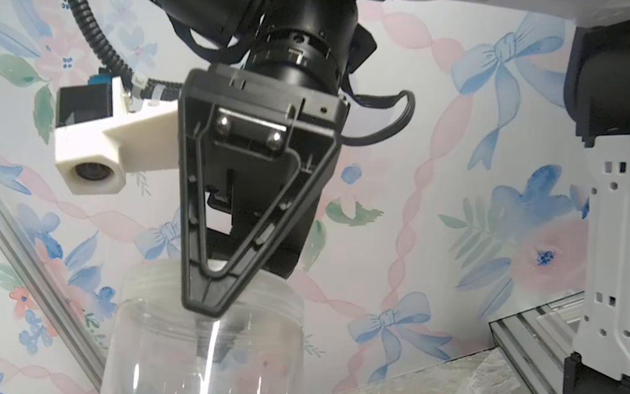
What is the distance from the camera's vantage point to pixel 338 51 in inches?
9.70

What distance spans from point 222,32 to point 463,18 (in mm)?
457

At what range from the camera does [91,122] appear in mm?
201

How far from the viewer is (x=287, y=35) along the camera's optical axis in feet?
0.806

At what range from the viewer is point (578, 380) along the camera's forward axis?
43.5cm

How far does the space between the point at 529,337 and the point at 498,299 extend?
2.72 inches

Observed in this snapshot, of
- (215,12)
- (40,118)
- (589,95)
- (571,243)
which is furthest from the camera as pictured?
(571,243)

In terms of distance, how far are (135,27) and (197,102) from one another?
1.733 feet

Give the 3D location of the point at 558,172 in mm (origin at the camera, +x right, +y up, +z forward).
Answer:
(335, 24, 677)

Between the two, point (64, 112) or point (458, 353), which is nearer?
point (64, 112)

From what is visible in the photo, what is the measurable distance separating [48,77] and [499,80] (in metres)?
0.655

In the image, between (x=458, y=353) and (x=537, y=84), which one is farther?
(x=458, y=353)

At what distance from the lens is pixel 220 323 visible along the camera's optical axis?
14.6cm

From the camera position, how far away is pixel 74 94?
207 millimetres

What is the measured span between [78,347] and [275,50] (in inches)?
29.73

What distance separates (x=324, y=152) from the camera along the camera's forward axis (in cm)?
16.9

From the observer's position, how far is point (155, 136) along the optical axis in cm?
21.3

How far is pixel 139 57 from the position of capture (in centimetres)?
61.5

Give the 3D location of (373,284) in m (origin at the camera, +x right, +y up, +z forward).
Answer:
(0.093, -0.141, 0.720)

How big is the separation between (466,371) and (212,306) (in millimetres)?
628

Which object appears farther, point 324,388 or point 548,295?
point 324,388

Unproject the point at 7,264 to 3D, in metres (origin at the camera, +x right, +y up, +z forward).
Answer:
(-0.561, -0.111, 0.668)

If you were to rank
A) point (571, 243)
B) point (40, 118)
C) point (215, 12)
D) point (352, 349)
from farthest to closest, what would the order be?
point (352, 349) > point (571, 243) > point (40, 118) > point (215, 12)
